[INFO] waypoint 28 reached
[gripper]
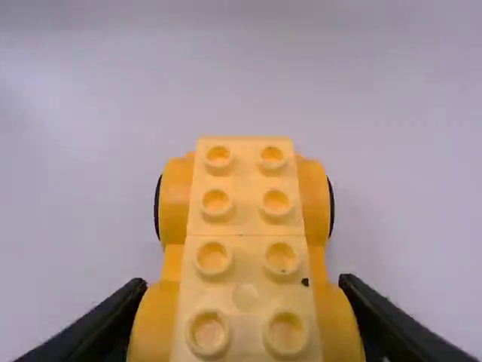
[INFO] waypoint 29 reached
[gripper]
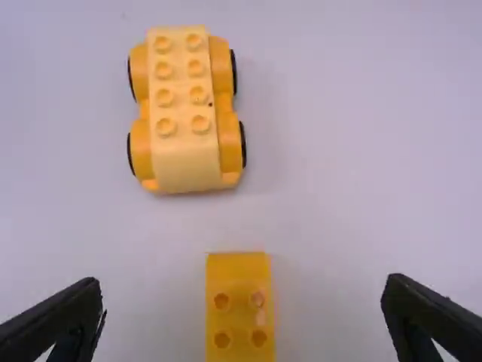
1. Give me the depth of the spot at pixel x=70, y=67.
193 mm, roughly.
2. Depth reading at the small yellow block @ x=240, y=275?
136 mm, roughly.
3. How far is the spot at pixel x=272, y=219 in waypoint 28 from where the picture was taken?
Estimated at 78 mm.
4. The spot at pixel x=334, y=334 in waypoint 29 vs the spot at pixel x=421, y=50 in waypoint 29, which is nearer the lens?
It's the spot at pixel x=334, y=334 in waypoint 29.
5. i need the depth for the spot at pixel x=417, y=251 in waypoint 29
Close to 169 mm.
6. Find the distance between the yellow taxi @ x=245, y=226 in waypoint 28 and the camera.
Looks like 78 mm.
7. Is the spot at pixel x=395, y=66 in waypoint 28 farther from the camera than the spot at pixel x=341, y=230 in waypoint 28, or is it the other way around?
the spot at pixel x=395, y=66 in waypoint 28
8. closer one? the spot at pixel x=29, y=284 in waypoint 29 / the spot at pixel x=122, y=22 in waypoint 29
It's the spot at pixel x=29, y=284 in waypoint 29.
